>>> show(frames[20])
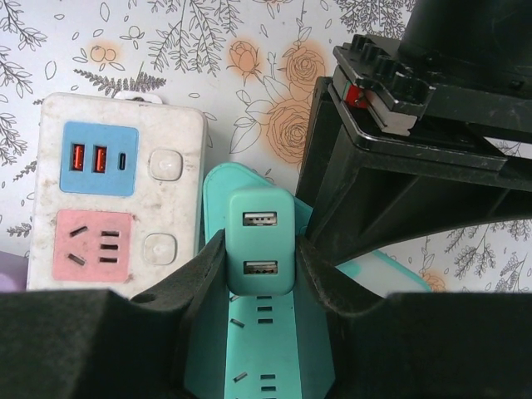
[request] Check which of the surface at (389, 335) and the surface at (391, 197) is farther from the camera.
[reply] The surface at (391, 197)
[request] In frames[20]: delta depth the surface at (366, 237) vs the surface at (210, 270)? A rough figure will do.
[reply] About 5 cm
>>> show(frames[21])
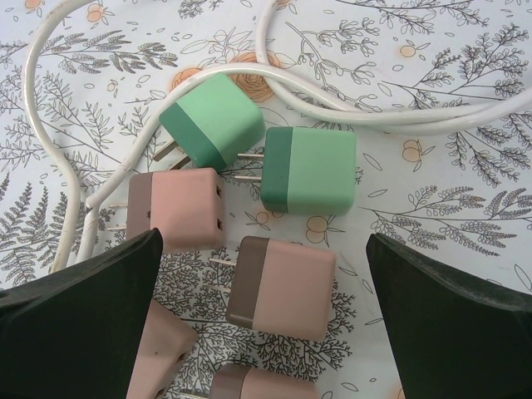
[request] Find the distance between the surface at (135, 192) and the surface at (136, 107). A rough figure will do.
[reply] About 8 cm
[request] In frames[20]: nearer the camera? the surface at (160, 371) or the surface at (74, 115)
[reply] The surface at (160, 371)
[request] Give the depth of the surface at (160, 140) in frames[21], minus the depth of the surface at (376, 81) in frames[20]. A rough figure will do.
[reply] 9 cm
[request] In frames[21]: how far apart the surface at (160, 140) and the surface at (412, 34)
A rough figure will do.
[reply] About 17 cm
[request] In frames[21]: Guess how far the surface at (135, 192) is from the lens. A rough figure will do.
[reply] About 17 cm
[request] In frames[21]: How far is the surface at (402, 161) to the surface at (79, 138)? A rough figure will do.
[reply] About 20 cm
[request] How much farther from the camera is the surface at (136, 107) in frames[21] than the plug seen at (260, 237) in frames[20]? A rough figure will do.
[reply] 9 cm
